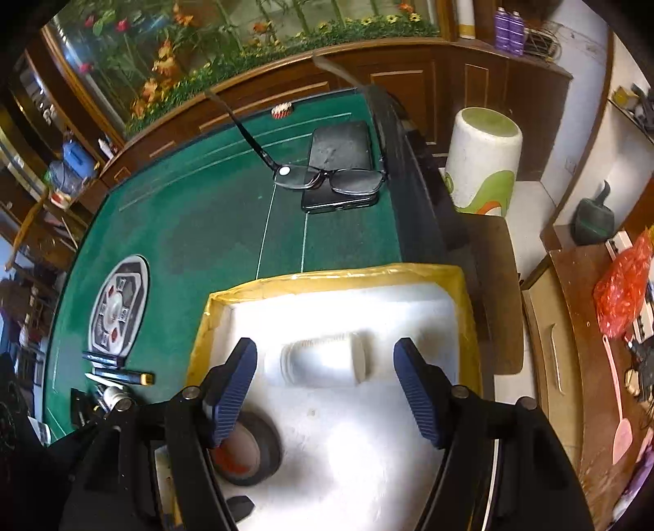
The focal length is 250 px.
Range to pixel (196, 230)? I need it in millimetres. 291 millimetres
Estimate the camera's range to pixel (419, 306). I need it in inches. 5.8 inches
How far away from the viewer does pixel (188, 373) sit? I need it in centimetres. 16.2 centimetres
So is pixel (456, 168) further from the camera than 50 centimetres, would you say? yes
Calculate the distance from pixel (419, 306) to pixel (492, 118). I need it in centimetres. 98.1 centimetres
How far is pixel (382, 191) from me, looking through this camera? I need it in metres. 0.236 metres
